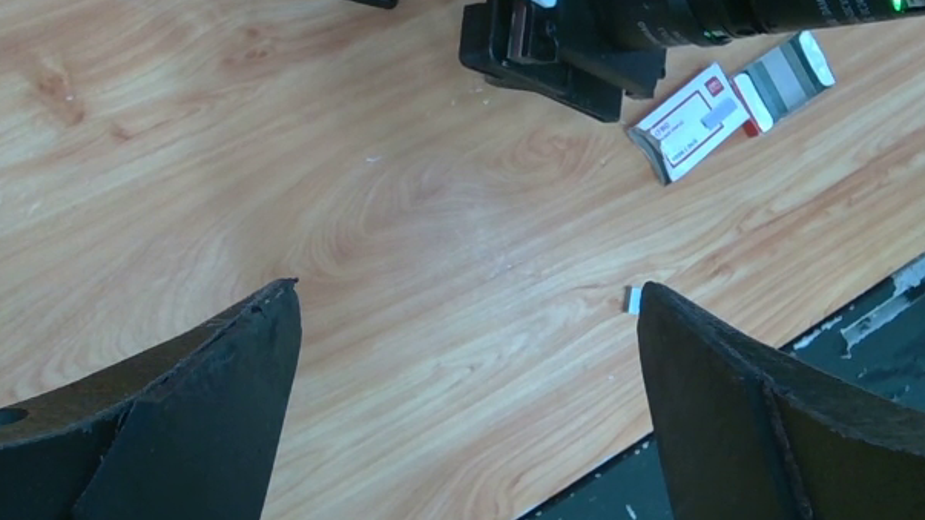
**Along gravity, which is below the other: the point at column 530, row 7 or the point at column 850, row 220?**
point at column 850, row 220

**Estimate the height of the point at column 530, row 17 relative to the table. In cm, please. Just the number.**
13

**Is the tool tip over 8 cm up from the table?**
yes

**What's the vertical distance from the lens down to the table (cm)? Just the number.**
33

